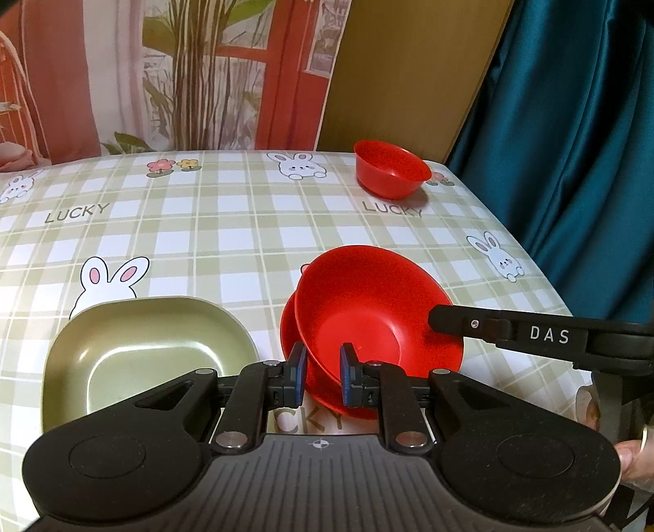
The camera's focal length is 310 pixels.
width across the small red bowl located at (403, 169) (inches)	3.3
further back: the large red bowl located at (366, 296) or the small red bowl located at (403, 169)	small red bowl
the large red bowl located at (366, 296) distance from the small red bowl located at (403, 169) (inches)	10.4
distance from camera to the olive-green dish located at (119, 350) (inches)	6.1
